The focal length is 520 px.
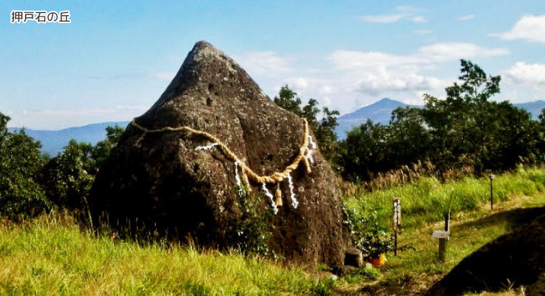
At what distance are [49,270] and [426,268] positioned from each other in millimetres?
5434

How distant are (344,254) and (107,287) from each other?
16.0ft

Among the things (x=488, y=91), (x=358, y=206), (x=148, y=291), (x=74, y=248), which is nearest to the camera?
(x=148, y=291)

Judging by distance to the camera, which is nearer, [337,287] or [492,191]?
[337,287]

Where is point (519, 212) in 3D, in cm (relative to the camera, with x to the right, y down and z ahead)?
(586, 154, 1238)

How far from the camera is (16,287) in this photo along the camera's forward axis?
5.04 metres

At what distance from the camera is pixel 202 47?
33.0 ft

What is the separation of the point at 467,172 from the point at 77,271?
16.0 metres

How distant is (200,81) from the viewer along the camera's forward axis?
937 cm

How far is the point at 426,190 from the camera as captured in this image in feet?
50.3

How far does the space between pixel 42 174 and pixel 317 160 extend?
14.7m

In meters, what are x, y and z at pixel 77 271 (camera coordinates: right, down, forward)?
(-2.21, 1.41, 5.91)

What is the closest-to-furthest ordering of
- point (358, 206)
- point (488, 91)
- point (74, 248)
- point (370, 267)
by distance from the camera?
point (74, 248) < point (370, 267) < point (358, 206) < point (488, 91)

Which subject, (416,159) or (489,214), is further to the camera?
(416,159)

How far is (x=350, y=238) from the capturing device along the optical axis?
9.56m

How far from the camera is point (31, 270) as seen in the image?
218 inches

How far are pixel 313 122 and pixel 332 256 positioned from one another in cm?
1623

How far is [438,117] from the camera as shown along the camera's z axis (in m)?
23.6

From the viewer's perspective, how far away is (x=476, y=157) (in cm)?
2131

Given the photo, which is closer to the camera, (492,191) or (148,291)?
(148,291)

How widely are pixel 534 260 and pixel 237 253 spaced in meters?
4.28

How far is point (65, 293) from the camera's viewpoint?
5129 millimetres

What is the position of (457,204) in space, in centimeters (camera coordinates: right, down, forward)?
(486, 150, 1371)
